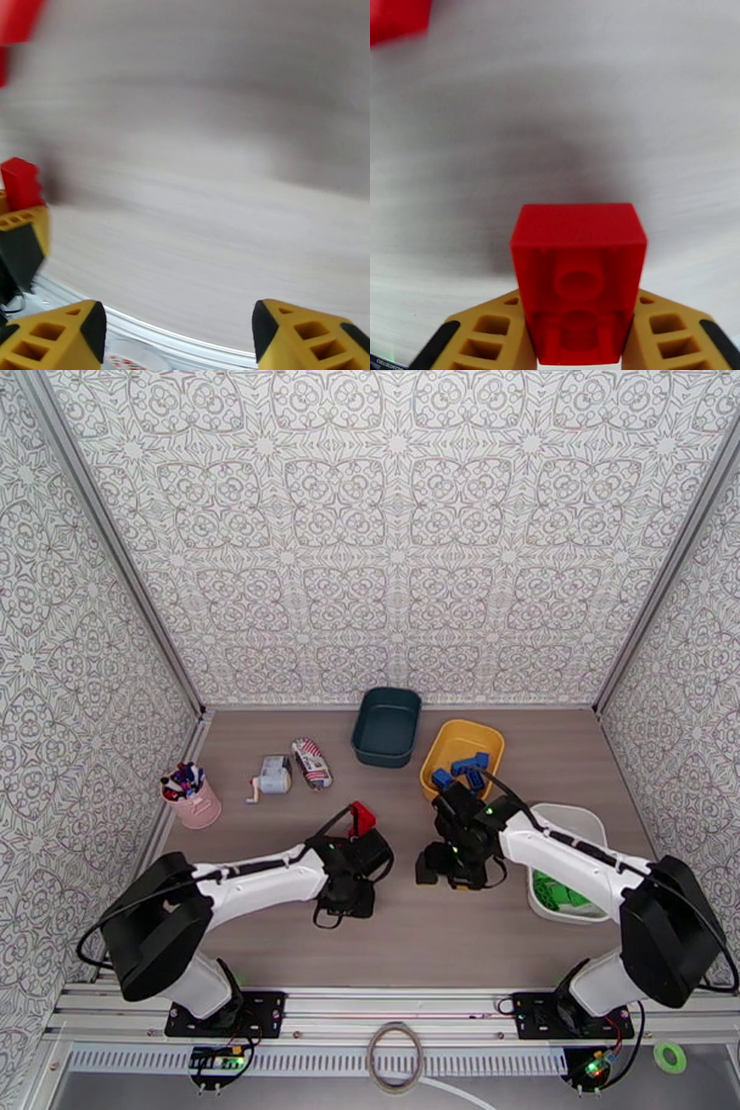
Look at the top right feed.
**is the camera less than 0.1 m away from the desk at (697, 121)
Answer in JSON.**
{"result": true}

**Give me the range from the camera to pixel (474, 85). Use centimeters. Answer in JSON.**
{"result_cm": 7.3}

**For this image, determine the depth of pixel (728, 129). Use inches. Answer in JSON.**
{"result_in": 3.2}

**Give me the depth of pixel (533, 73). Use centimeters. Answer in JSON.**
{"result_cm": 7.3}

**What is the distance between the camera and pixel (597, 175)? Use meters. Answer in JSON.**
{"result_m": 0.086}

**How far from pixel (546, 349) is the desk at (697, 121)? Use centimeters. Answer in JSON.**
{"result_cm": 9.2}

